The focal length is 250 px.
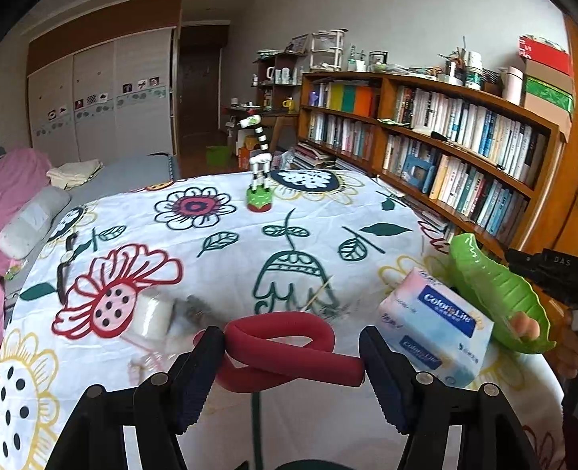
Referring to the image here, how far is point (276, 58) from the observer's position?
183.4cm

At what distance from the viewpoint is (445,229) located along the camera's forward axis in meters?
0.93

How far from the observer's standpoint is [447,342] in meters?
0.17

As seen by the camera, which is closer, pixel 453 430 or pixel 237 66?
pixel 453 430

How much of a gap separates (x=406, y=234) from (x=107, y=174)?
2.17 m

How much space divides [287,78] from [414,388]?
2292 millimetres

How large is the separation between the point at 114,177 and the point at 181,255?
1.82 meters

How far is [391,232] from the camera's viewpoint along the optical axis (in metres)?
0.40

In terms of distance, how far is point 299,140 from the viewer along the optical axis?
1.77m

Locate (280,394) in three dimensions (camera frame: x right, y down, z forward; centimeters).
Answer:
(-0.8, 13.3, 17.6)

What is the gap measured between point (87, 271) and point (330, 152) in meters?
1.43

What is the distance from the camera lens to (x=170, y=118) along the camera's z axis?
2.86 metres

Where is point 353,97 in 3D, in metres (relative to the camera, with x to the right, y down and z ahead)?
(0.379, -0.843, 1.288)

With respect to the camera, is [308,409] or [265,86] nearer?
[308,409]

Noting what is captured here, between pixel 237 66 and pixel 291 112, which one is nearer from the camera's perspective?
pixel 291 112

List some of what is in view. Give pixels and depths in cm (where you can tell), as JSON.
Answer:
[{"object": "wooden bookshelf", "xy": [452, 143], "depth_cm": 79.6}, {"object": "wristwatch", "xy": [66, 259]}, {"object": "floral tablecloth", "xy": [232, 255], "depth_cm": 31.5}, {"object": "tissue pack", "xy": [436, 331], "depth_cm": 18.2}, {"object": "red foam tube", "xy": [288, 357], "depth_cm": 9.6}, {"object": "white tape roll", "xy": [154, 315], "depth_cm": 18.7}]

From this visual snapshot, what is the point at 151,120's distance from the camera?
8.980 ft

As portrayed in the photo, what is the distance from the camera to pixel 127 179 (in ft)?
4.89
